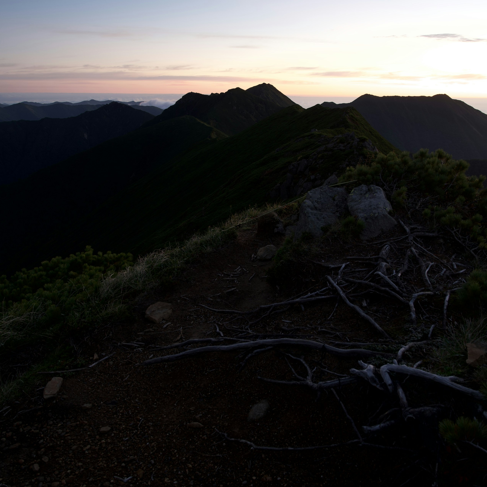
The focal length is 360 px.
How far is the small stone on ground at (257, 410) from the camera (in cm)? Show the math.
Opposite edges: (247, 417), (269, 404)
Actual size ≈ 24.8 cm
Size in pixels = √((269 - 247)² + (417 - 404)²) = 26 px
Depth = focal length · actual size / size in pixels = 360 · 24.8 / 26 = 343.4 cm
